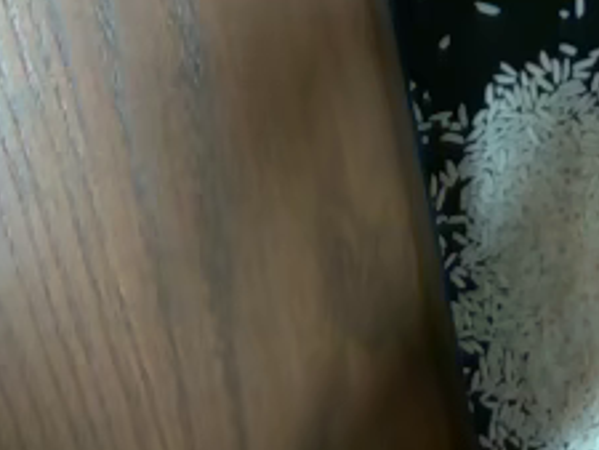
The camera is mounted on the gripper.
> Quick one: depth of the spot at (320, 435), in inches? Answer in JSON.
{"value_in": 10.0}
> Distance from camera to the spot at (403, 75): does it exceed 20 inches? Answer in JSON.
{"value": false}
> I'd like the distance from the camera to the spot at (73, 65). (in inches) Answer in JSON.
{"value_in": 8.1}
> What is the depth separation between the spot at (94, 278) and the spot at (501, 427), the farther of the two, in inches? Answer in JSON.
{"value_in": 1.5}
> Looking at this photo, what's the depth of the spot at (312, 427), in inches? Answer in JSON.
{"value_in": 10.0}
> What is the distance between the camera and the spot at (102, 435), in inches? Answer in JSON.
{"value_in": 9.4}
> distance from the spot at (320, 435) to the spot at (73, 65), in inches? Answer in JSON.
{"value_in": 5.0}
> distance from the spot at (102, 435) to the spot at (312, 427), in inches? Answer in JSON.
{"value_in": 2.3}
